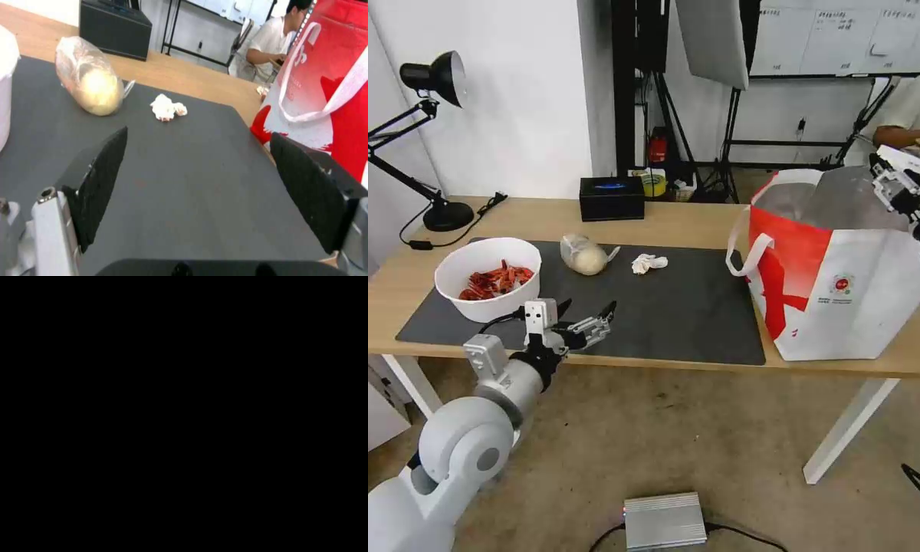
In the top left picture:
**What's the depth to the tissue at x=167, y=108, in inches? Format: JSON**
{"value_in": 16.3}

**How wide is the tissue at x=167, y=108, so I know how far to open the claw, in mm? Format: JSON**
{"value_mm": 68}

